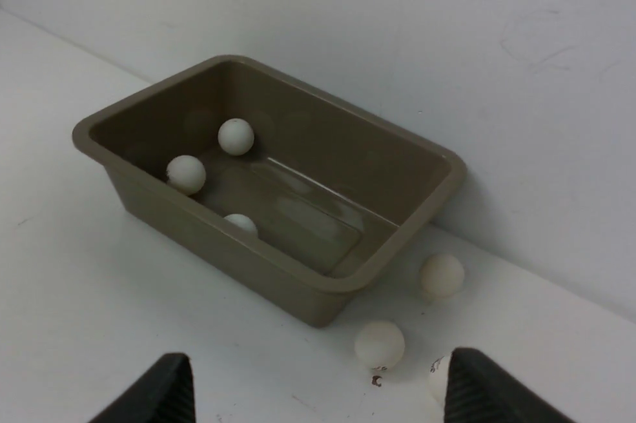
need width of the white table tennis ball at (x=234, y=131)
About 40mm.
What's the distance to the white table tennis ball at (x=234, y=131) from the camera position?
About 638mm.
